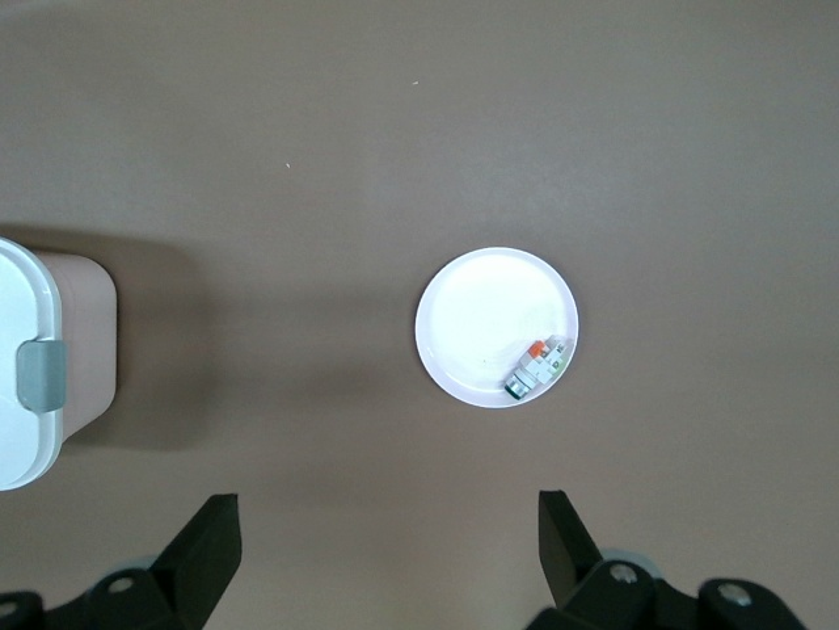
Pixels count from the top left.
### L/R offset to the white lidded box at pixel [26, 302] from the tips?
Left by 33.3 cm.

### Lateral offset, tool tip to the white plate at pixel [477, 315]?
Right by 7.9 cm.

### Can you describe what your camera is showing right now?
I'm looking down at a plain grey-brown surface with a round white dish holding a small white piece with an orange part. A pale lidded container is partly in view at the left edge. Two black gripper fingers reach in from the bottom.

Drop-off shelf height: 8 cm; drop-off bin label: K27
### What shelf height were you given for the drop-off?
The drop-off shelf height I was given is 8 cm.

### The white plate at pixel [477, 315]: how far in front of the fingers, along the direction the hand points?
42.8 cm.

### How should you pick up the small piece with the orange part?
I should close my fingers gently around its body and lift it straight up so the dish doesn't tip.

### How far forward must the end effector still travel before its fingertips draw level with the white lidded box at pixel [26, 302]?
28.6 cm.

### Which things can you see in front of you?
I can see a round white dish, a small white piece with an orange part, a pale lidded container and my two black gripper fingers.

